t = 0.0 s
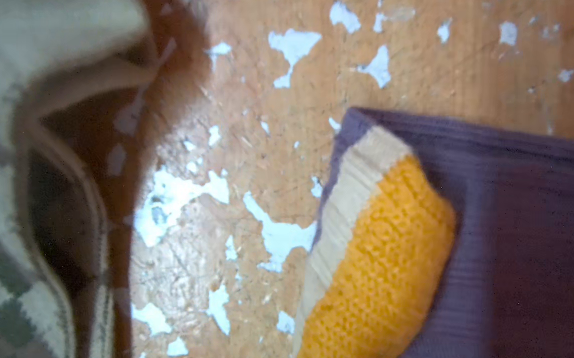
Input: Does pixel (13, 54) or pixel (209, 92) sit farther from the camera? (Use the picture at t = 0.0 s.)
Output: pixel (209, 92)
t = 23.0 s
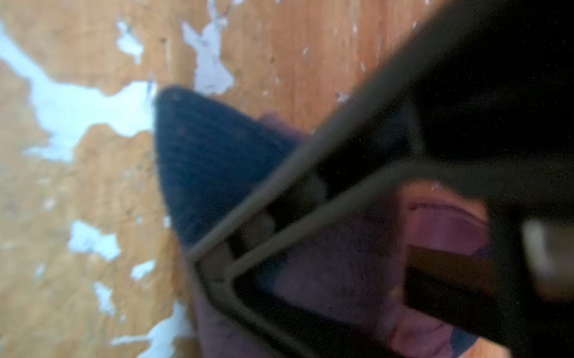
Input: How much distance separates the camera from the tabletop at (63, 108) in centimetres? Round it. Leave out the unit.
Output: 7
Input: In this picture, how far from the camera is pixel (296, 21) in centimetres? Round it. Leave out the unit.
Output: 10
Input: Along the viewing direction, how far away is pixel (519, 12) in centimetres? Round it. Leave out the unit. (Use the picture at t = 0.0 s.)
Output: 9
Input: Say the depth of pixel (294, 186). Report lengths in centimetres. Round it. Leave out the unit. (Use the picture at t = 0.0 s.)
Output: 10
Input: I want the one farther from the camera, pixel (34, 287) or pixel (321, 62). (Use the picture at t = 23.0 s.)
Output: pixel (321, 62)
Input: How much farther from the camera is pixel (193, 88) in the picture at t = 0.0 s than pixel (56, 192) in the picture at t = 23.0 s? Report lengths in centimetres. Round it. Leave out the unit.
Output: 3
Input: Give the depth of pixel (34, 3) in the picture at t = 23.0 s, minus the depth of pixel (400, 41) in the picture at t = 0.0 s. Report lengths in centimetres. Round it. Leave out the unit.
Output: -2
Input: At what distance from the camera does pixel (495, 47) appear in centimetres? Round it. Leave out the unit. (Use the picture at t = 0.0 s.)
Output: 9
